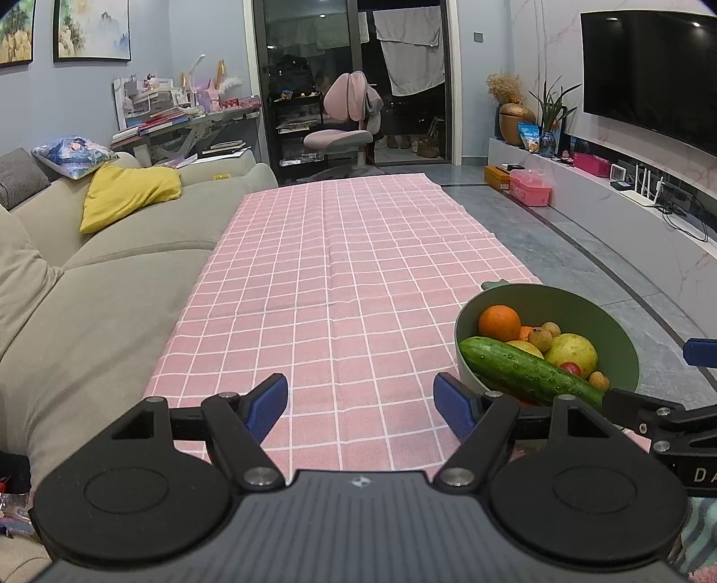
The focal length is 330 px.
> The spot at [485, 134] is how far from the camera (cm)?
272.0 cm
> What's the extra depth of the spot at [258, 265] beyond the spot at [348, 354] (cm)?
20.7 cm
> Give the pixel coordinates of the beige sofa. Don't guess: give 'n/a' if it isn't shown.
[112, 269]
> At which pixel can you see a bowl, and how far away, in cm? Don't guess: give 'n/a' if it isn't shown.
[619, 332], 27.6 cm
> Give a pixel on the pink chair, and its distance along the optical axis in cm. Don't guess: give 'n/a' if it isn't shown.
[338, 139], 205.5 cm
